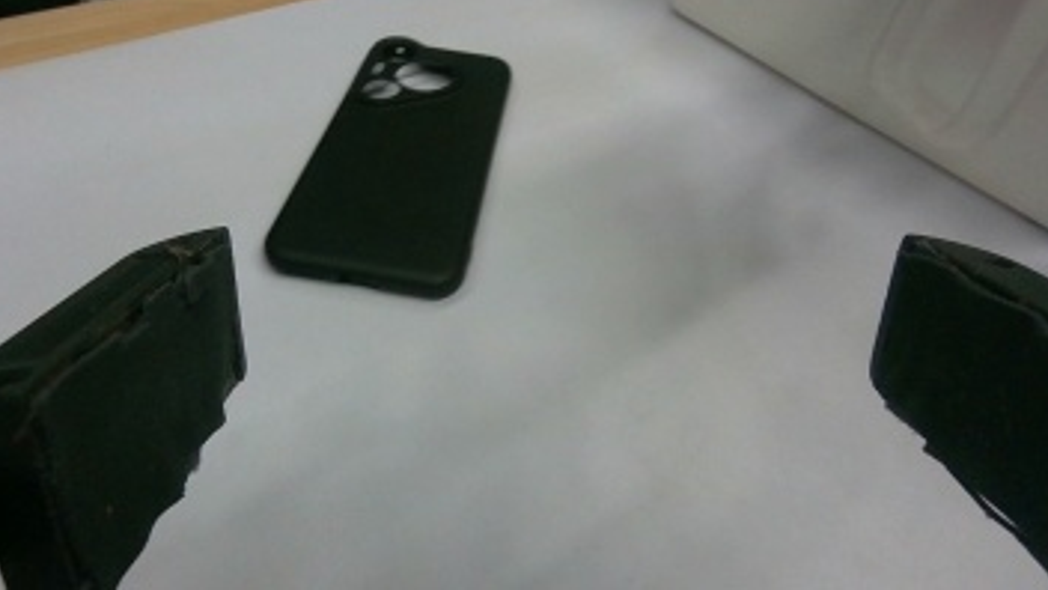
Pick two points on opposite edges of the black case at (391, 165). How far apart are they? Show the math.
Real span: about 7.5 cm
Edge pixels: (317, 148), (482, 187)
Apparent span = sqrt((482 - 317)^2 + (187 - 148)^2) = 170 px
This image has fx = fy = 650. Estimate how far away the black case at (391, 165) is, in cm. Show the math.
Depth = focal length * real span / apparent span = 650 * 7.5 / 170 = 28.7 cm
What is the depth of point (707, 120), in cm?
34.0
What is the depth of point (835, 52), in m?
0.342
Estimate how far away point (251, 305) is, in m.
0.234
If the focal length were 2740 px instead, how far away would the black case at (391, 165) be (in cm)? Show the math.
Depth = focal length * real span / apparent span = 2740 * 7.5 / 170 = 120.9 cm
